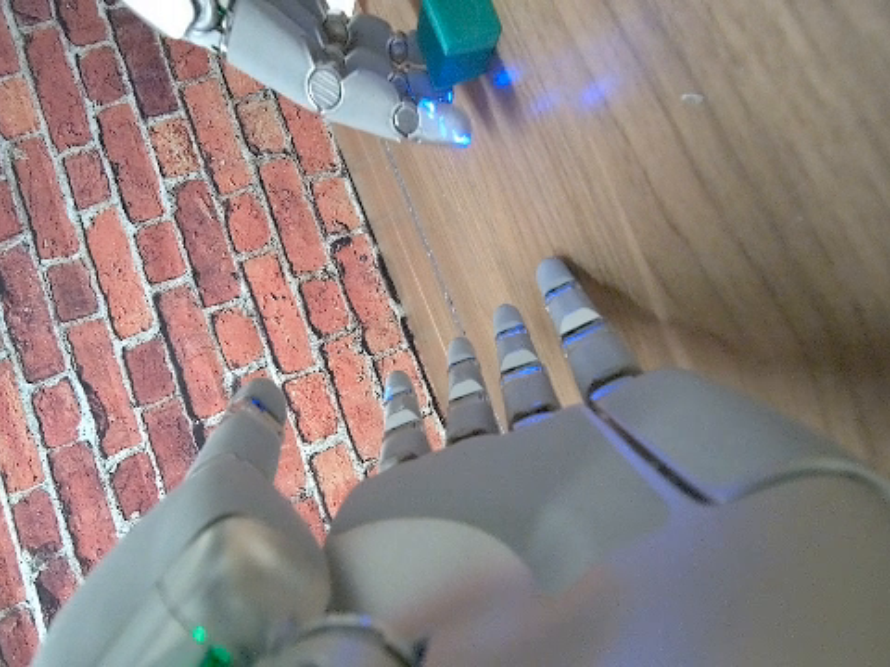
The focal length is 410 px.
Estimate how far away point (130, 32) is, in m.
0.668
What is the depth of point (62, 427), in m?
0.600
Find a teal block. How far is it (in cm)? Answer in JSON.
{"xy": [445, 45], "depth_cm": 16.8}
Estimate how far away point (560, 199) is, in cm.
17.5
